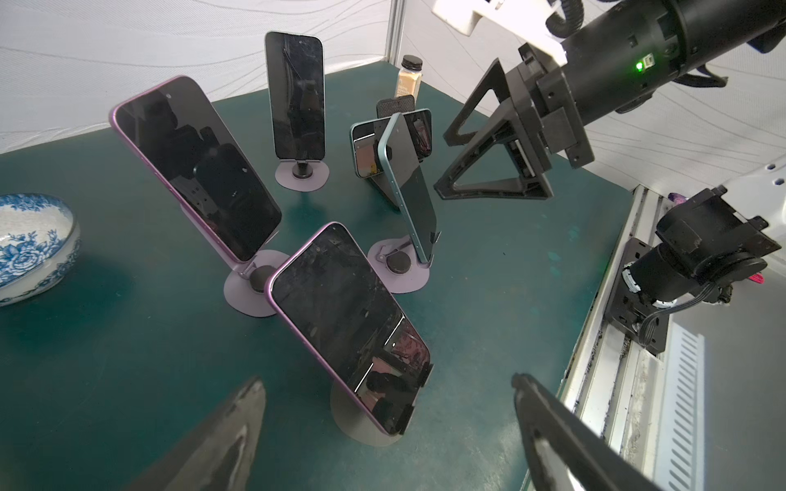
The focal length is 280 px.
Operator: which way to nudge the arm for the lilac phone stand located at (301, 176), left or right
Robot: left
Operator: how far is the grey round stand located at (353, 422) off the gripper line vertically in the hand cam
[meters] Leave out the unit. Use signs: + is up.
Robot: -0.172
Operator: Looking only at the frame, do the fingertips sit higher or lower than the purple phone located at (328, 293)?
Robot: lower
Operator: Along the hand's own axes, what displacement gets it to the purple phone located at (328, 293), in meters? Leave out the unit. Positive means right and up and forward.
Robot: (-0.038, -0.028, 0.088)
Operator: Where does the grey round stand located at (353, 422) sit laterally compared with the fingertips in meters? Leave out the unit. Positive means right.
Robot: -0.030
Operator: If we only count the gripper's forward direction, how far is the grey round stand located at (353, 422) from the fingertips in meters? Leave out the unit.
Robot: 0.095
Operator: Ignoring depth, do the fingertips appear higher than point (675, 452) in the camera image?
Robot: yes
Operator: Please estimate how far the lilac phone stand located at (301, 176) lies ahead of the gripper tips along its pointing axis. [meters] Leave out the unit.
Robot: 0.378
